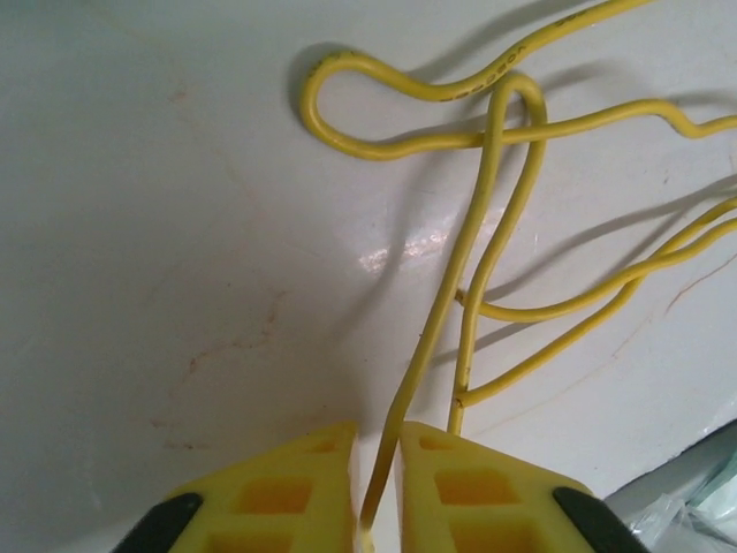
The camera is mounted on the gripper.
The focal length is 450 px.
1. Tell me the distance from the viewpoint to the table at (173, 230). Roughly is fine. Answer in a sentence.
The camera sees the table at (173, 230) at a depth of 71mm.
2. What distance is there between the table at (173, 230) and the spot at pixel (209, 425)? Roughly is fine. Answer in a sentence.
distance from the table at (173, 230) to the spot at pixel (209, 425) is roughly 38mm
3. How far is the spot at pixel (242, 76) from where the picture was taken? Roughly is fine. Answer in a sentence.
Relative to the camera, the spot at pixel (242, 76) sits at a depth of 67mm.
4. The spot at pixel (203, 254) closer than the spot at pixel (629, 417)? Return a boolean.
True
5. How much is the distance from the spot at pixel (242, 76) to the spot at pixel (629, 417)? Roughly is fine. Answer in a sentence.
The spot at pixel (242, 76) and the spot at pixel (629, 417) sit about 137mm from each other.
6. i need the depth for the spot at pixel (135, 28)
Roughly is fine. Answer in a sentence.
The range from the camera to the spot at pixel (135, 28) is 60mm.
